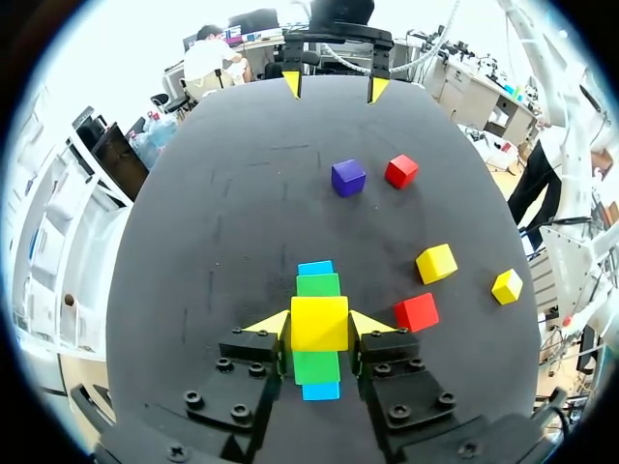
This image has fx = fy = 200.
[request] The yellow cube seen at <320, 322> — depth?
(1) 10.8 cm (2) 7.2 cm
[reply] 1
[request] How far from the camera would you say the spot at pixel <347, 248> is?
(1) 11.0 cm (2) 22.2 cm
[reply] 2
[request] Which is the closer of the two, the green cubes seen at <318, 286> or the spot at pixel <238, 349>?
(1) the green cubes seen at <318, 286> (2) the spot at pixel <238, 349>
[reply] 2
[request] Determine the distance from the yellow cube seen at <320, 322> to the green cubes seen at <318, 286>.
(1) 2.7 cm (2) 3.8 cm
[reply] 2
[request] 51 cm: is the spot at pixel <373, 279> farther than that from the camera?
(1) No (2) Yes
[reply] 1
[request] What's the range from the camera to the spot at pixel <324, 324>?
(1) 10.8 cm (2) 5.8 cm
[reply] 1
